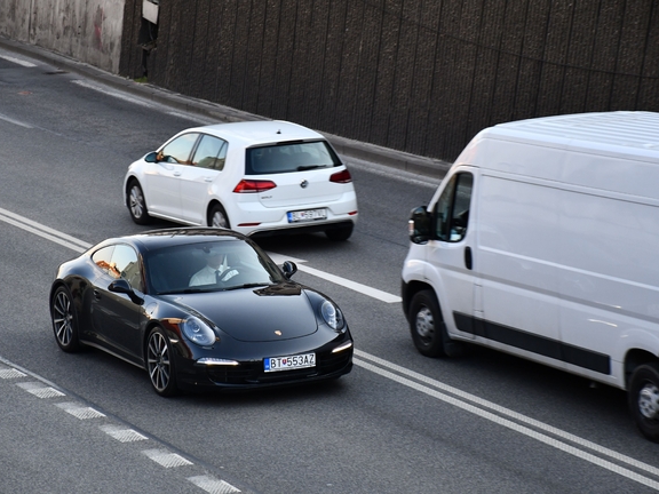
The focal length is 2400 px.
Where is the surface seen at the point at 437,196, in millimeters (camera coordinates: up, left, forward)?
(486, -1031, 22927)

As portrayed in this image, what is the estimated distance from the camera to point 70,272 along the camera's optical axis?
2352cm

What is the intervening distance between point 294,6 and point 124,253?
27822mm

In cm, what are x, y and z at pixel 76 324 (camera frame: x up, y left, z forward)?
(-74, 244, 2308)

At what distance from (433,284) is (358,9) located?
80.4ft

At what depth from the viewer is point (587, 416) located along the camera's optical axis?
64.3 ft

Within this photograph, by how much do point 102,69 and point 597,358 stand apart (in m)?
45.2

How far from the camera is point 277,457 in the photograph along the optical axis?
56.8ft

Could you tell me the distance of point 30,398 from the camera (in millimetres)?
20239

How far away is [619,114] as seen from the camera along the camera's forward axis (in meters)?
21.9

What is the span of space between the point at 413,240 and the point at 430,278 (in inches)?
24.4

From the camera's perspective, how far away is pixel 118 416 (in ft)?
63.4

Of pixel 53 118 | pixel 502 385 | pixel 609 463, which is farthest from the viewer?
pixel 53 118

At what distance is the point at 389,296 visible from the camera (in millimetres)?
27738

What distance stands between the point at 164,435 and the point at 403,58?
27162mm

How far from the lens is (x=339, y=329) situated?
68.0ft

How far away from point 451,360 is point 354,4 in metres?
24.7

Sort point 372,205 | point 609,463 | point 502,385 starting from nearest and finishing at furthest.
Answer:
point 609,463 → point 502,385 → point 372,205

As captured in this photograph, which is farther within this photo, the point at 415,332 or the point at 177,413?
the point at 415,332

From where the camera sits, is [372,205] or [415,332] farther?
[372,205]

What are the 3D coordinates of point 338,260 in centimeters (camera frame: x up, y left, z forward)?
(-17, -11, 3124)

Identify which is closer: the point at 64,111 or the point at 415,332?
the point at 415,332

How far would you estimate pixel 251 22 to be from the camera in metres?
52.3
